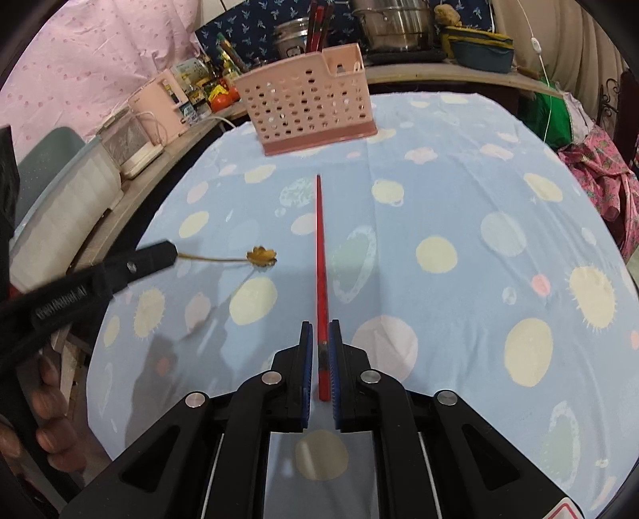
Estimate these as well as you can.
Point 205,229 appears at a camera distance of 30 centimetres.
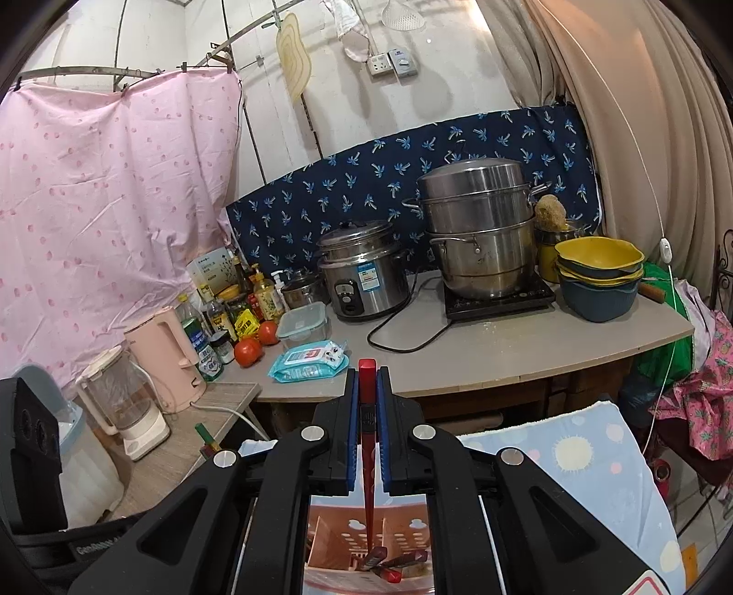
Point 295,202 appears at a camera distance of 102 centimetres.
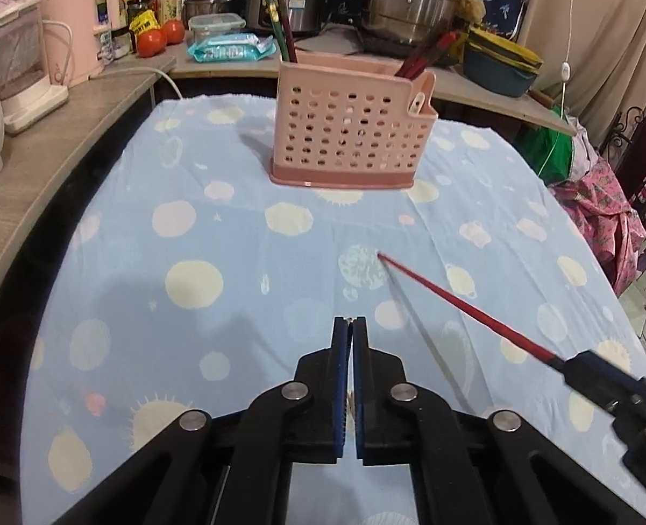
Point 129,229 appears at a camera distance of 31 centimetres.
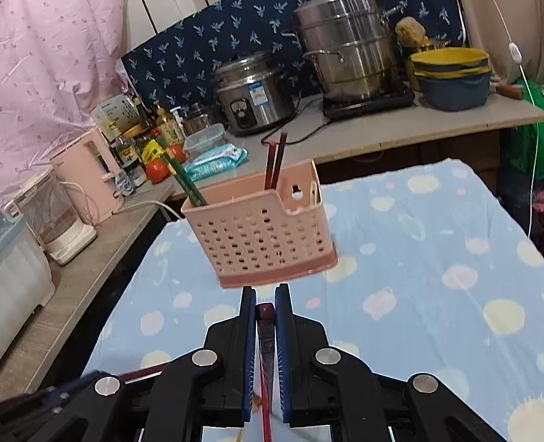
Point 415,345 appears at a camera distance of 30 centimetres.
